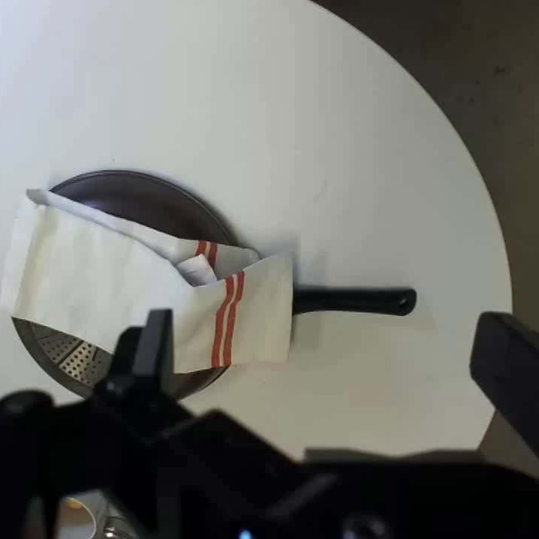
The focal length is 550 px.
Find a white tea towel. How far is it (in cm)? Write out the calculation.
Position in the image: (95, 268)
Edges: (8, 252), (290, 331)
Span in the image = √((290 − 8)² + (331 − 252)²) = 293 px
True span ≈ 33.2 cm
Distance = focal length × true span / span in the image = 550 × 33.2 / 293 = 62.3 cm
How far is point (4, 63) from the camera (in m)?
0.617
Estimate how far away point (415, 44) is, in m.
1.346
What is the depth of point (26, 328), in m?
0.677
